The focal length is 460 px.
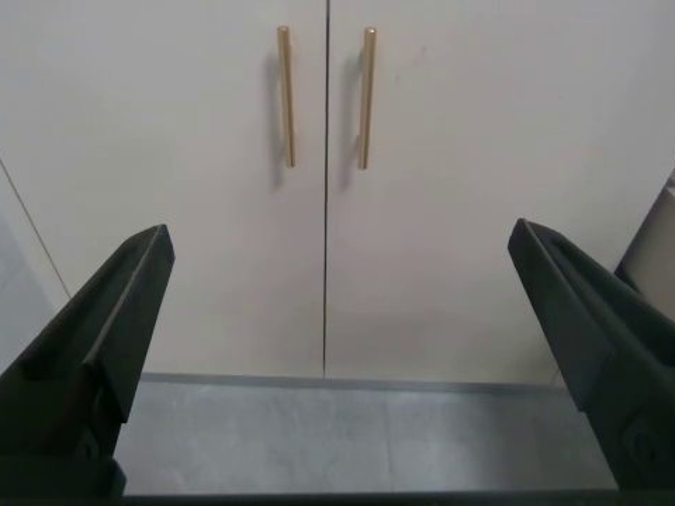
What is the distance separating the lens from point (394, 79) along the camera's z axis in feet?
1.549

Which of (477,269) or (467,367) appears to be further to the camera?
(467,367)

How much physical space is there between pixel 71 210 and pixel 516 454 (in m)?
0.842

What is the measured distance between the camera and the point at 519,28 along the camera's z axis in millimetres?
445

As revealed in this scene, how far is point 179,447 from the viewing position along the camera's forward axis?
31.60 inches

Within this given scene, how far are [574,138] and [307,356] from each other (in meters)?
0.505

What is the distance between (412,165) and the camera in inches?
21.21

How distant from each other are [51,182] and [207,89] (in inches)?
9.44

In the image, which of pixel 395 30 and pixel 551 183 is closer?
pixel 395 30

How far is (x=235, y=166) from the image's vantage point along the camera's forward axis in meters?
0.531

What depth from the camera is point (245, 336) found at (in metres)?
0.734

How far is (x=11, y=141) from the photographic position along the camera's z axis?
0.497m

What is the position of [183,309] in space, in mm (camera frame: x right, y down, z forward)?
(-240, 88, 687)

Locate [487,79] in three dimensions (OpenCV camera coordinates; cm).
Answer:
(15.1, -17.8, 47.6)

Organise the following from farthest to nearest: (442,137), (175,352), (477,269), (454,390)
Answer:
(454,390), (175,352), (477,269), (442,137)

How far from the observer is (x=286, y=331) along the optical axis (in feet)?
2.383

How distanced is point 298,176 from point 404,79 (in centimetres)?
16.0

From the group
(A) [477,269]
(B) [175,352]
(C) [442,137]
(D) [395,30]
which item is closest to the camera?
(D) [395,30]

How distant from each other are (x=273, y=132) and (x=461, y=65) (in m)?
0.207

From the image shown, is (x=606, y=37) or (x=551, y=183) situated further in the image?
(x=551, y=183)

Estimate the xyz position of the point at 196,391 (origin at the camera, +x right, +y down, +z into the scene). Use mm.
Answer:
(-284, 276, 882)

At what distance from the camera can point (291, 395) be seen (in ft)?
2.932

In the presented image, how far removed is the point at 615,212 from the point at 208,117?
51.1 centimetres
